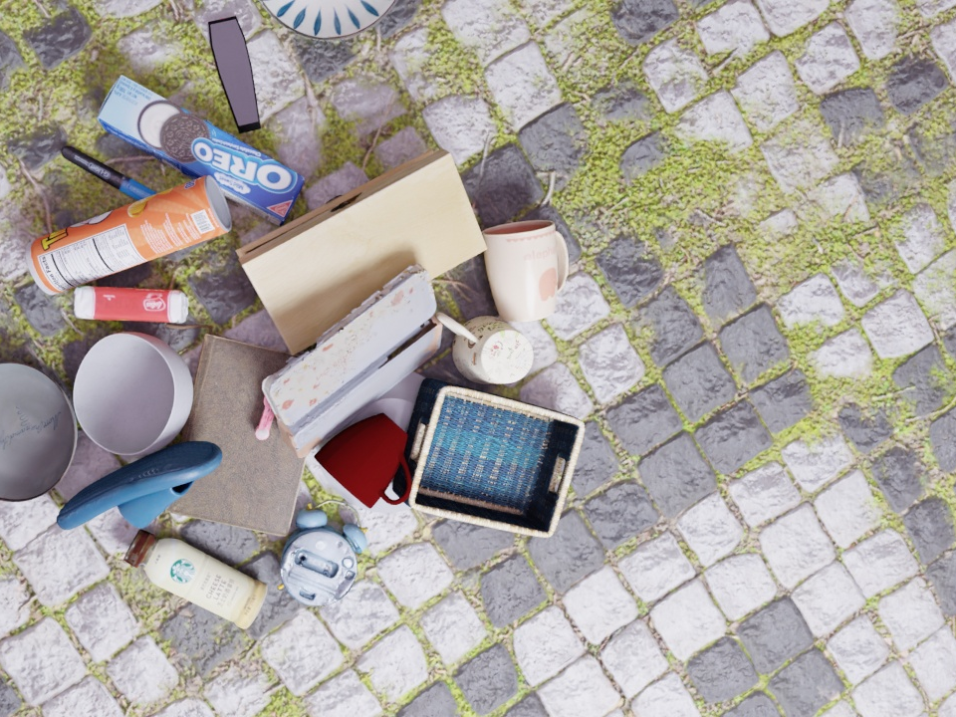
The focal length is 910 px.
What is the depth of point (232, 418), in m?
1.02
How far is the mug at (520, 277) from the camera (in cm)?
104.7
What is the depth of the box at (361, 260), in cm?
99.7
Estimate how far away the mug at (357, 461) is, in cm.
100.9
